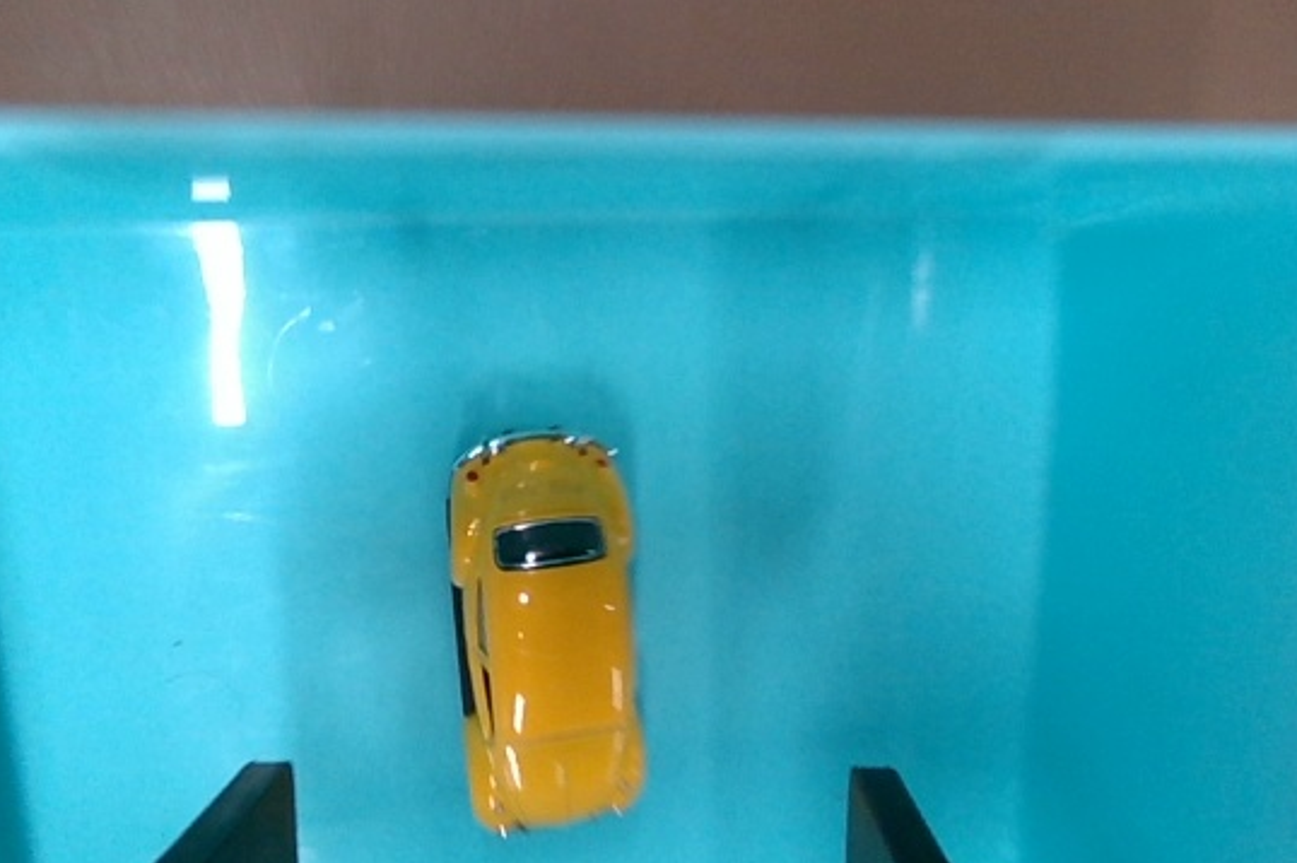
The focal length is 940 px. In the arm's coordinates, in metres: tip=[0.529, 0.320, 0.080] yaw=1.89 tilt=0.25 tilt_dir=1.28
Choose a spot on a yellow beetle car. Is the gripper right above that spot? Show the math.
Yellow beetle car: at (546, 656)
Spot straight below the gripper: (544, 657)
Gap right in the picture: about 0.000 m
Gap up in the picture: about 0.000 m
Picture right, in the arm's axes = (cos(yaw), sin(yaw)) = (cos(1.89), sin(1.89)) = (-0.314, 0.949)
Picture up, in the arm's axes = (-sin(yaw), cos(yaw)) = (-0.949, -0.314)
Move = gap right * picture right + gap up * picture up = 0.000 * (-0.314, 0.949) + 0.000 * (-0.949, -0.314) = (0.000, 0.000) m
Goal = tip + move = (0.529, 0.320) + (0.000, 0.000) = (0.529, 0.320) m
Length of the move = sqrt(0.000^2 + 0.000^2) = 0.000 m
Lined up (within 0.02 m)? 0.000 < 0.02, so yes
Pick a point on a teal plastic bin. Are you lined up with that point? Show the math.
Teal plastic bin: at (1158, 447)
Spot straight below the gripper: (544, 657)
Gap right in the picture: about 0.162 m
Gap up in the picture: about 0.037 m
Picture right, in the arm's axes = (cos(yaw), sin(yaw)) = (cos(1.89), sin(1.89)) = (-0.314, 0.949)
Picture up, in the arm's axes = (-sin(yaw), cos(yaw)) = (-0.949, -0.314)
Move = gap right * picture right + gap up * picture up = 0.162 * (-0.314, 0.949) + 0.037 * (-0.949, -0.314) = (-0.086, 0.142) m
Goal = tip + move = (0.529, 0.320) + (-0.086, 0.142) = (0.443, 0.462) m
Length of the move = sqrt((-0.086)^2 + 0.142^2) = 0.166 m
Lined up (within 0.02 m)? 0.166 >= 0.02, so no
